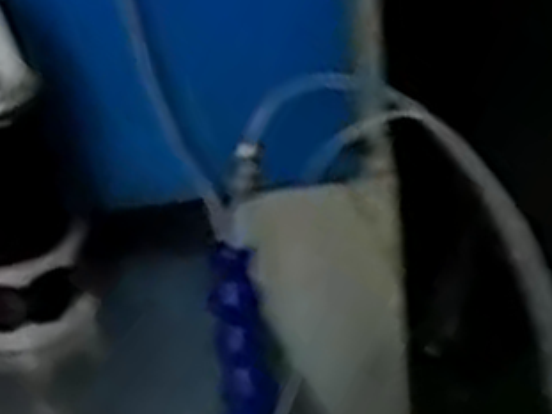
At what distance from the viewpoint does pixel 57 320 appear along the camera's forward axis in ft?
2.647

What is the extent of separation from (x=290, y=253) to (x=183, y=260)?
6.5 centimetres

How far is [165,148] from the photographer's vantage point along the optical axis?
837mm

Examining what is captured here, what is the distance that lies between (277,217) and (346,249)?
0.168 feet

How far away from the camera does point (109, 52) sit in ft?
2.646

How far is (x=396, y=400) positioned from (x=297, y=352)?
0.076m

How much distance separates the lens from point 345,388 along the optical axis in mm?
923

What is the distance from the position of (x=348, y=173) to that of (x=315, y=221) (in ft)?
0.118

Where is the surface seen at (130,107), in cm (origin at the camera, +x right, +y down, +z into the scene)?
(-8.4, -5.8, 82.4)

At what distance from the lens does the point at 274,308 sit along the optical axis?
35.22 inches

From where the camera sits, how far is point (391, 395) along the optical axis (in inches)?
36.54

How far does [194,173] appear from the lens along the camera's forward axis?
2.779 feet

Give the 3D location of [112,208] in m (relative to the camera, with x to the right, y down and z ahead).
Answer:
(-0.098, 0.001, 0.860)

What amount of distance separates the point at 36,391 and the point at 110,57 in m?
0.192

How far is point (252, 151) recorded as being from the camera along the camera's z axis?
62.6cm

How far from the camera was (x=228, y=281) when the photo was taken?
0.635 m

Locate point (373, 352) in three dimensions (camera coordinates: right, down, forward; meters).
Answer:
(0.064, 0.095, 0.914)

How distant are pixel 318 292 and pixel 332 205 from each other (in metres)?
0.060
